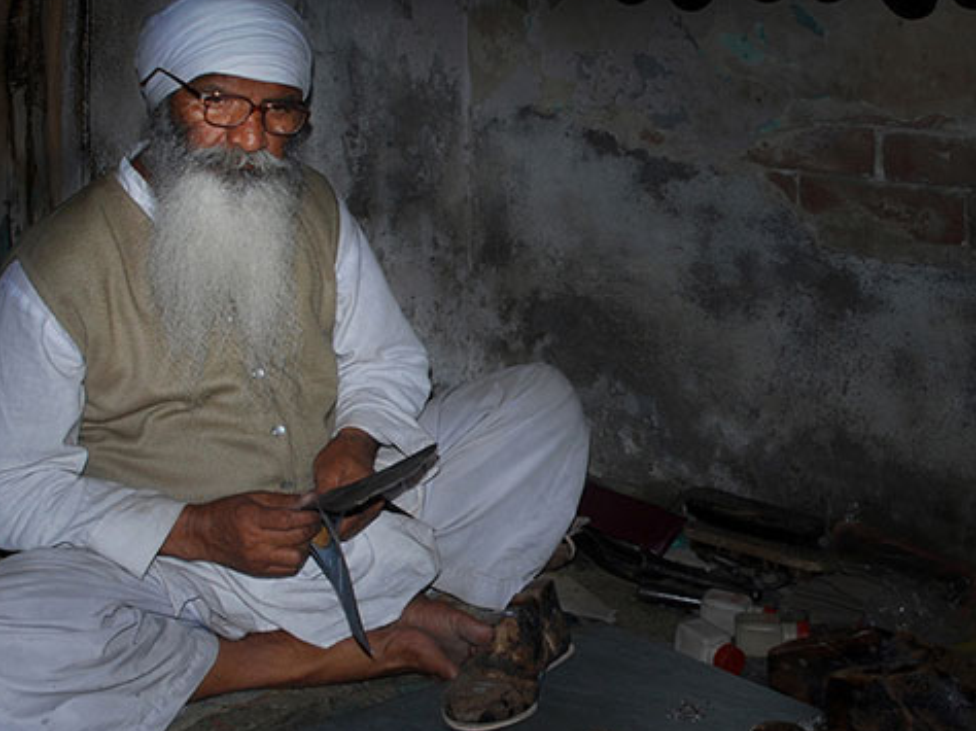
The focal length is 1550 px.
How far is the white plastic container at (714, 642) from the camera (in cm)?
365.4
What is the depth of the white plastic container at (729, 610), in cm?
380.5
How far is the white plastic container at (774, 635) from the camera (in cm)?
367.6
